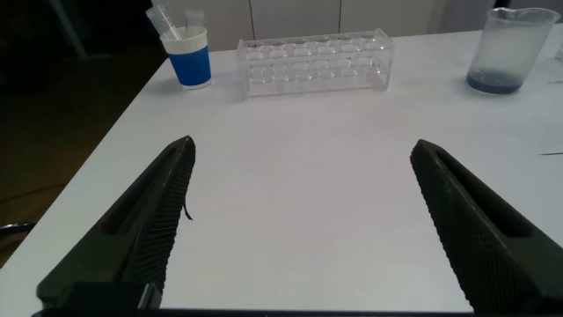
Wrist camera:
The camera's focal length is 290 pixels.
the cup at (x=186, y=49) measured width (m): 0.063
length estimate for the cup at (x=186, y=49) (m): 0.109
